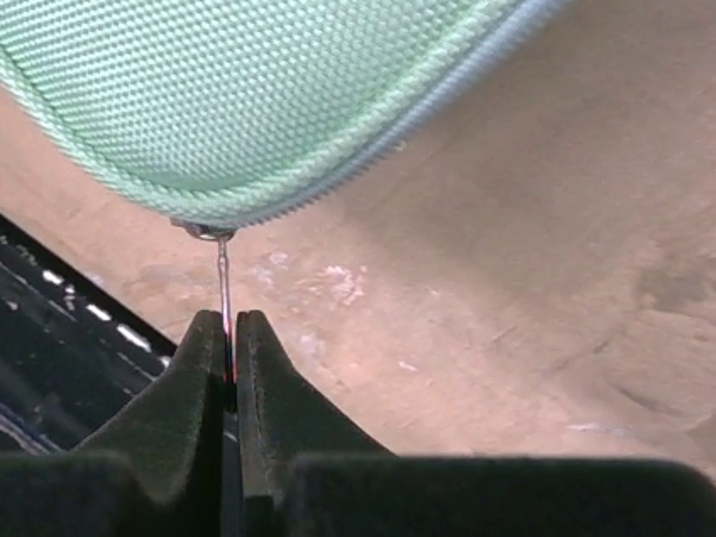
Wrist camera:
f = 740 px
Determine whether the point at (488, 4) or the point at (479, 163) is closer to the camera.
the point at (488, 4)
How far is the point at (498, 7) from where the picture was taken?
10.4cm
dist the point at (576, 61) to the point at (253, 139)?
10.6cm
